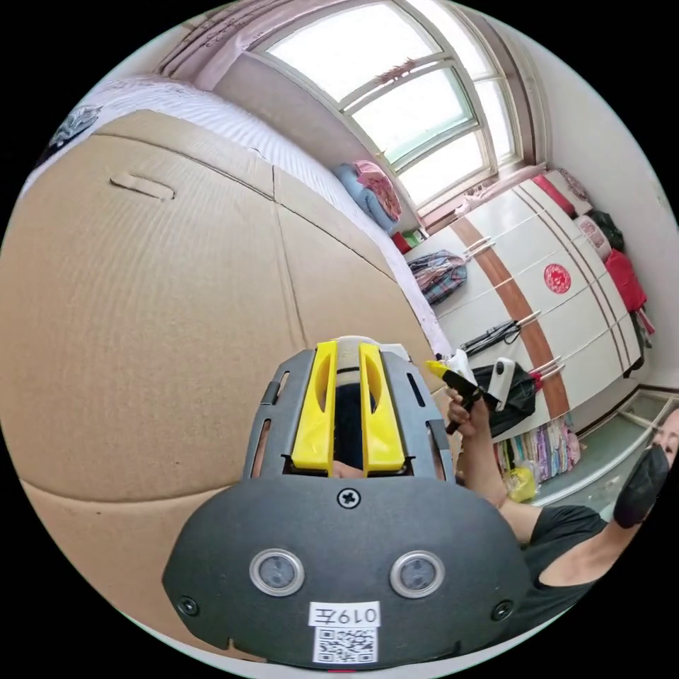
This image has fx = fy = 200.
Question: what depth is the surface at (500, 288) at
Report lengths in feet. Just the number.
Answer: 8

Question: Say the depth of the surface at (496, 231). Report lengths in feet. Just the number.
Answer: 8

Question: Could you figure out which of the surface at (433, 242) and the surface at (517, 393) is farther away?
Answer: surface at (433, 242)

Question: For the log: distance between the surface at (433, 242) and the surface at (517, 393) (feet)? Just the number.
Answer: 9

